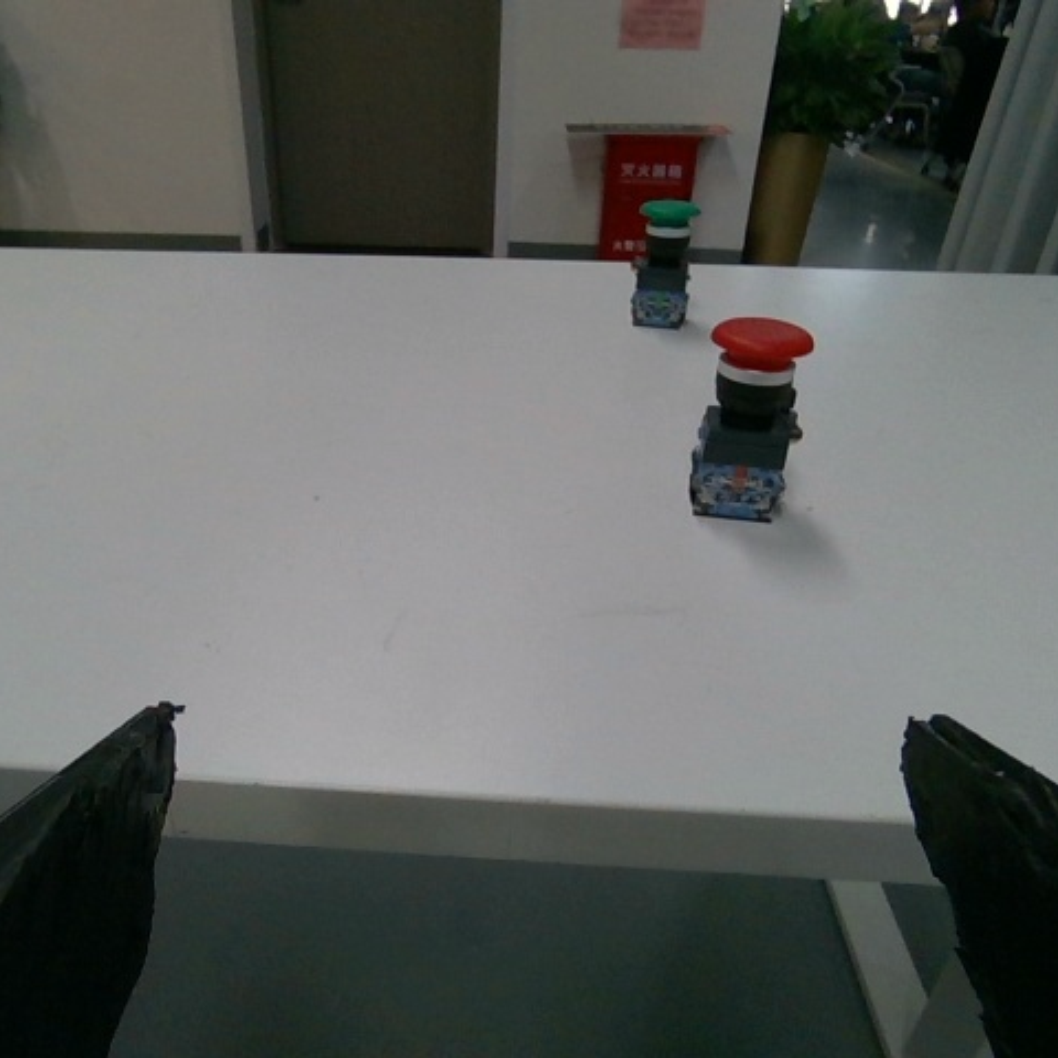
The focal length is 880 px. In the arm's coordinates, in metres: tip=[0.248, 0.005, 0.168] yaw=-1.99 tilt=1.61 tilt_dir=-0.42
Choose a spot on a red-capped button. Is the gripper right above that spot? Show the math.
Red-capped button: pixel (752, 422)
Where the gripper would land: below the picture
Offset right in the picture ≈ 0.108 m
Offset up in the picture ≈ 0.253 m
Picture right, in the arm's axes = (cos(yaw), sin(yaw)) = (cos(-1.99), sin(-1.99)) = (-0.407, -0.913)
Picture up, in the arm's axes = (-sin(yaw), cos(yaw)) = (0.913, -0.407)
Move = offset right · picture right + offset up · picture up = 0.108 · (-0.407, -0.913) + 0.253 · (0.913, -0.407) = (0.187, -0.202) m
Goal = tip + move = (0.248, 0.005) + (0.187, -0.202) = (0.435, -0.197) m
Length of the move = √(0.187² + (-0.202)²) = 0.275 m
Lined up (within 0.02 m)? 0.275 ≥ 0.02, so no
